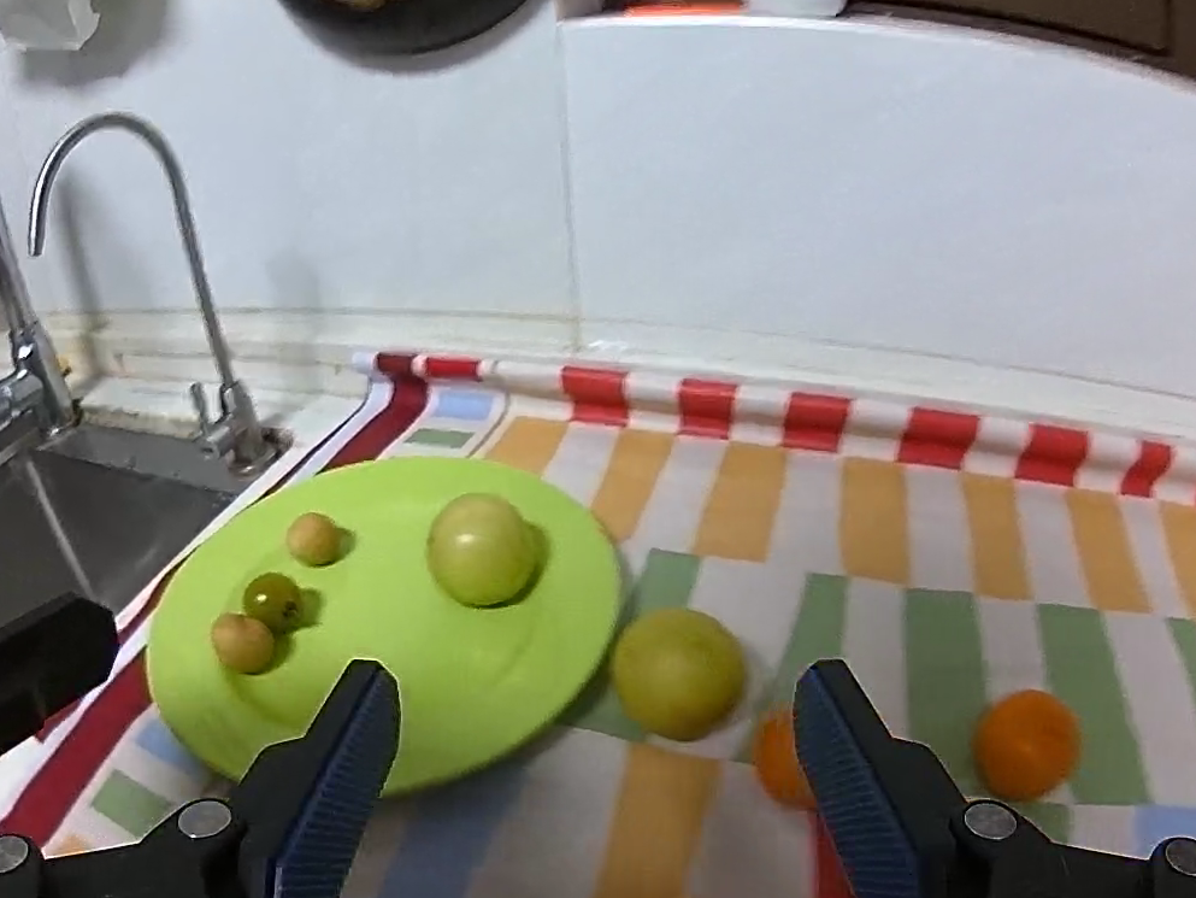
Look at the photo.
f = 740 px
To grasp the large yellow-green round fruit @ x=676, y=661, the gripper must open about 49mm.
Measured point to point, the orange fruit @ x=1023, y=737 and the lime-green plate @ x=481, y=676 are 212mm apart.
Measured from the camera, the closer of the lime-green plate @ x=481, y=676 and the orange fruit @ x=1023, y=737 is the orange fruit.
